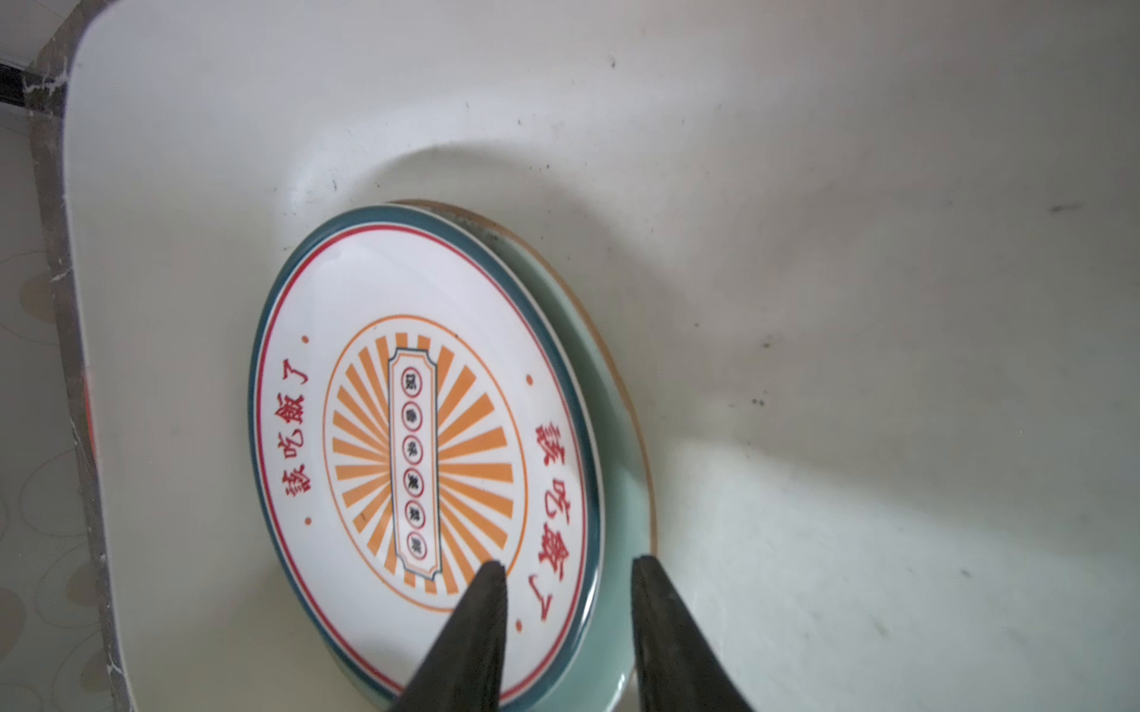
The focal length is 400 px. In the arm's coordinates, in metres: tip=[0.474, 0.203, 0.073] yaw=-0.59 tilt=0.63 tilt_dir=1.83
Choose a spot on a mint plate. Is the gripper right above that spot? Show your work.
Mint plate: pixel (622, 493)
Where the gripper would land: (598, 542)
Error right in the image ≈ 0.004 m
Error up in the image ≈ 0.011 m
Image right, in the arm's axes = (cos(yaw), sin(yaw)) = (cos(-0.59), sin(-0.59)) = (0.831, -0.556)
Image up, in the arm's axes = (-sin(yaw), cos(yaw)) = (0.556, 0.831)
Move = error right · image right + error up · image up = 0.004 · (0.831, -0.556) + 0.011 · (0.556, 0.831) = (0.009, 0.007) m
Target = tip + move = (0.474, 0.203) + (0.009, 0.007) = (0.483, 0.210) m
Length of the move = √(0.009² + 0.007²) = 0.011 m
Lined up (within 0.02 m)? 0.011 < 0.02, so yes
